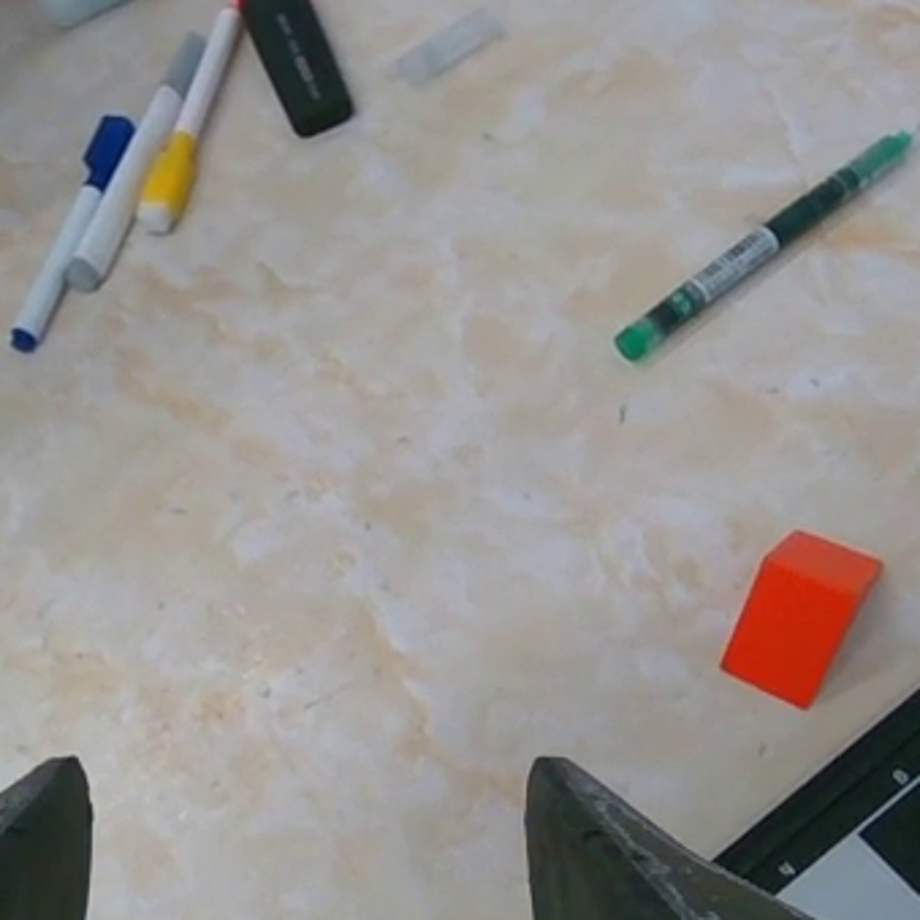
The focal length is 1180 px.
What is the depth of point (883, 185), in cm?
37.1
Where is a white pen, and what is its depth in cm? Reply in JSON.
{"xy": [112, 226], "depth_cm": 43.4}
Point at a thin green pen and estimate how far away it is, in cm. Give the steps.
Pixel: (750, 253)
Edge pixels: (623, 352), (912, 131)
Span in the image = sqrt((912 - 623)^2 + (352 - 131)^2) = 364 px
True span ≈ 12.0 cm
Distance = focal length * true span / span in the image = 1180 * 12.0 / 364 = 38.9 cm
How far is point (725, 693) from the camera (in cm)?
31.6
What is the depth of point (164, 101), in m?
0.451
